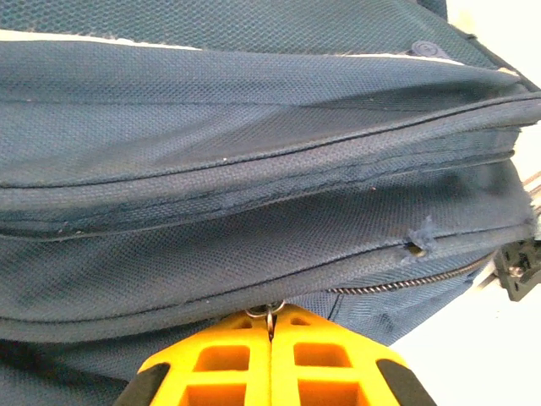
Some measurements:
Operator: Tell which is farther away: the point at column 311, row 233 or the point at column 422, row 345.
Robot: point at column 422, row 345
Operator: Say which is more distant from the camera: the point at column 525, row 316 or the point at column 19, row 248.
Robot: point at column 525, row 316
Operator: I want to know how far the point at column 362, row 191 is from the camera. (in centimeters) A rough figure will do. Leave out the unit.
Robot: 10
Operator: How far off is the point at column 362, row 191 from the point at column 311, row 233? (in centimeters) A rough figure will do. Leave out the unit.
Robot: 2
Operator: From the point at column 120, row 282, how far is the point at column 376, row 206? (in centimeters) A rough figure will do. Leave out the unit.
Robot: 7
